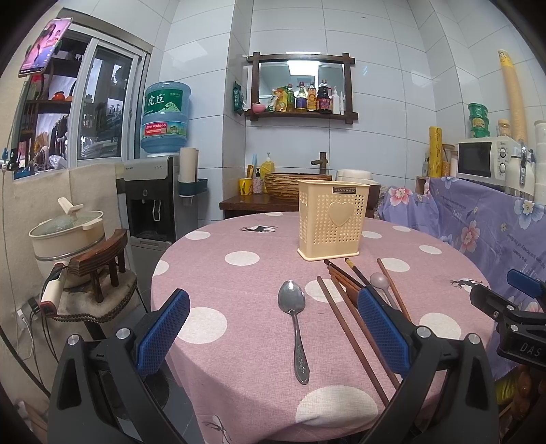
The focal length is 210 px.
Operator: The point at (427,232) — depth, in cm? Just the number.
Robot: 83.8
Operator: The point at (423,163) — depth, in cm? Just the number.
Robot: 123.3
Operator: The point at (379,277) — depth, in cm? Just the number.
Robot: 31.3
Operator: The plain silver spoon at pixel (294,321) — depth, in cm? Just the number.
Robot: 24.2
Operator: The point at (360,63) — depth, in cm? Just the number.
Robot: 109.1
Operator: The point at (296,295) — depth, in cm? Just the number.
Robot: 27.1
